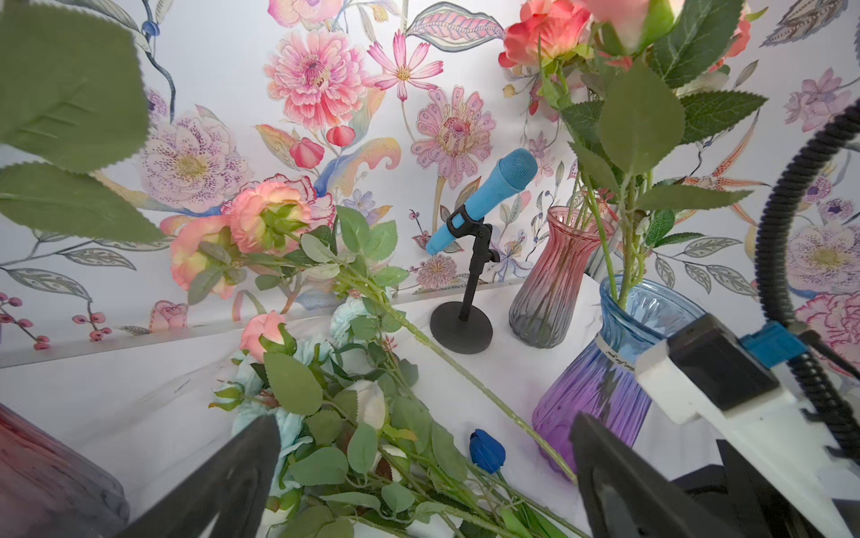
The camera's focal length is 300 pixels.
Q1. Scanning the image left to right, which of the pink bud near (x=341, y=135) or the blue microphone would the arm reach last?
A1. the blue microphone

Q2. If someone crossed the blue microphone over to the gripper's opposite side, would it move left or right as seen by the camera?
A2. left

